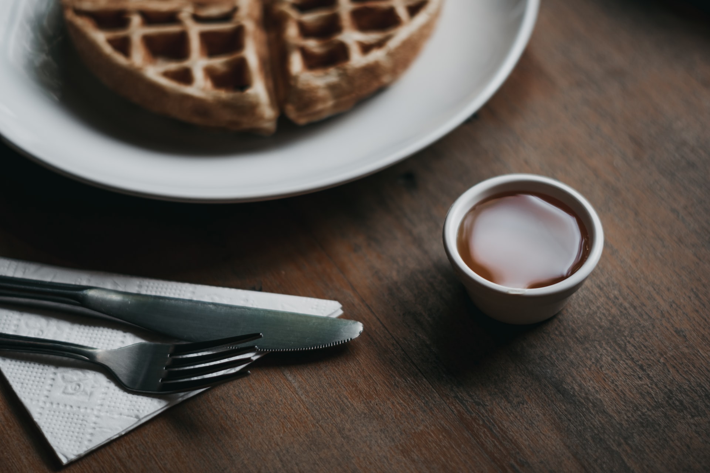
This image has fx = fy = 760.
> How far are the surface at (101, 14) and the small white bowl at pixel (510, 296) from each other in meters? A rough figure will do. Format: JSON
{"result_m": 0.28}
> Depth estimate for the fork tine at pixel (200, 382), please. (in meters) A rough figure will do. Format: JSON
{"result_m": 0.33}
> Give me the range from the camera to the surface at (415, 9). (in meters) A rough figure will do. Format: JSON
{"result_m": 0.44}
> The small white bowl at pixel (510, 296) — depth in meters? A rough figure will do. Format: JSON
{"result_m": 0.33}
> What distance separates the surface at (317, 104) from the camera in meters? A rough figure will do. Format: JSON
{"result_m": 0.40}
